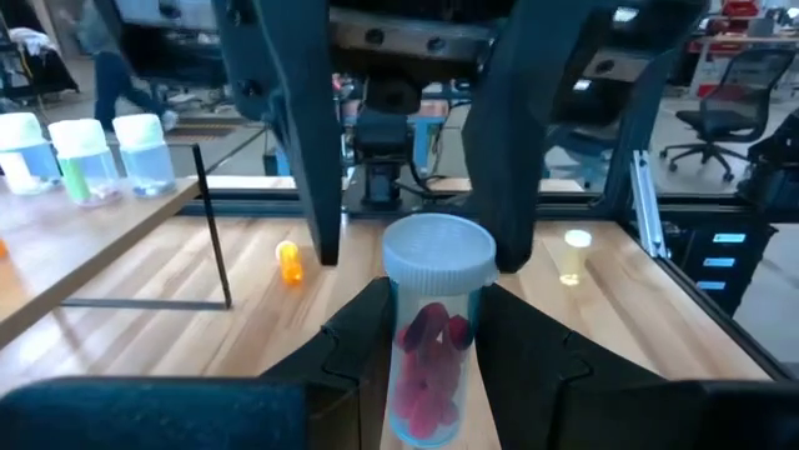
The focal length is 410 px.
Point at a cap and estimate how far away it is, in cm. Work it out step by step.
Location: (440, 248)
Endpoints: (383, 255), (495, 255)
Apparent size = 495 − 383 = 112 px
Physical size ≈ 2.6 cm
Distance from the camera = focal length × physical size ÷ apparent size = 410 × 2.6 ÷ 112 = 9.5 cm
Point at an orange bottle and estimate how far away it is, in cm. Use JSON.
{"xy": [287, 250], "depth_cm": 50.7}
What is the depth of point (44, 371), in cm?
35.9
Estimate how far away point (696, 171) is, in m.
3.206
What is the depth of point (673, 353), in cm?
37.7
